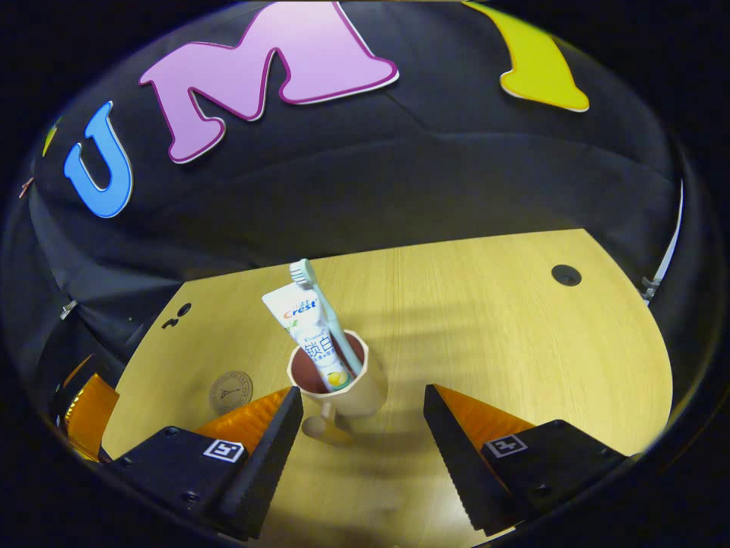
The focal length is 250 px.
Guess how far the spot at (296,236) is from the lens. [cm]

Roughly 45.8 centimetres

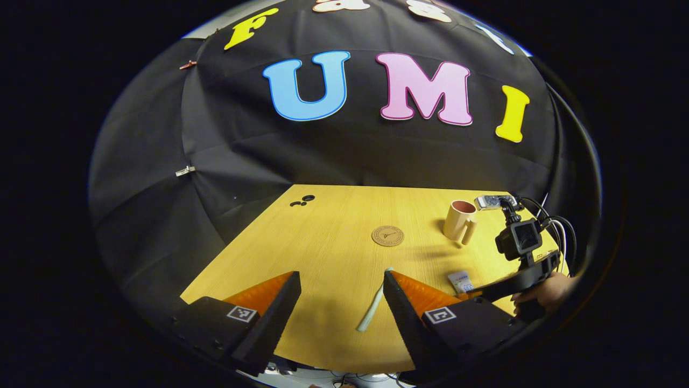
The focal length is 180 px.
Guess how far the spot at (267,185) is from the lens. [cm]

Roughly 74.6 centimetres

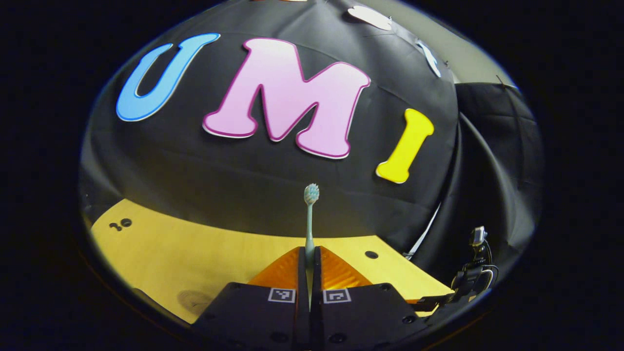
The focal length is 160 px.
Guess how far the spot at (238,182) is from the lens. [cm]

Roughly 36.1 centimetres

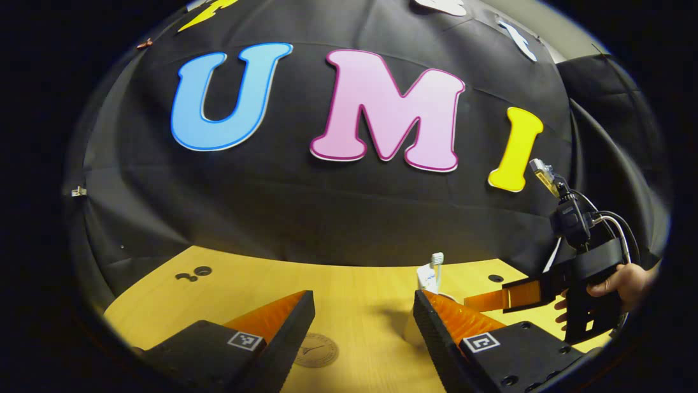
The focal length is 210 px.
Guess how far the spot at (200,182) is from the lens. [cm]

Roughly 42.7 centimetres

